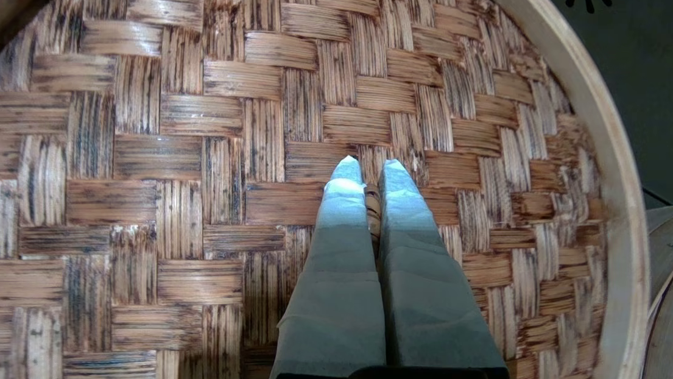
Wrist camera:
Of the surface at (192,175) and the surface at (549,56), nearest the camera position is the surface at (192,175).
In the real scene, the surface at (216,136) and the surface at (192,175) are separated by 1.4 centimeters, point to point.
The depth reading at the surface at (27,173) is 11.0 centimeters.
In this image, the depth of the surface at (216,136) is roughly 12.5 centimeters.
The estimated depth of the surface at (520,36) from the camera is 17.0 centimeters.
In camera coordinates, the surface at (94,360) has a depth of 10.8 centimeters.
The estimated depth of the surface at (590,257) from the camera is 16.0 centimeters.
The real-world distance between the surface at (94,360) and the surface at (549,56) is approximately 20.0 centimeters.
